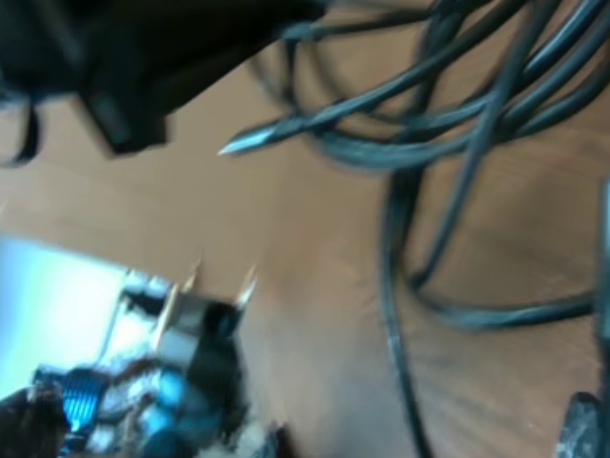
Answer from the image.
In the comparison between the spot at pixel (x=26, y=342) and the spot at pixel (x=377, y=373), the closer to the camera is the spot at pixel (x=377, y=373).
From where the picture was taken, the spot at pixel (x=101, y=356) is about 370.0 centimetres away.
A string stretched from the spot at pixel (x=377, y=373) to the spot at pixel (x=366, y=227) would measure 16.9 centimetres.
The depth of the spot at pixel (x=256, y=282) is 95.3 centimetres.
The camera's distance to the spot at pixel (x=93, y=230) comes out to 91.0 centimetres.
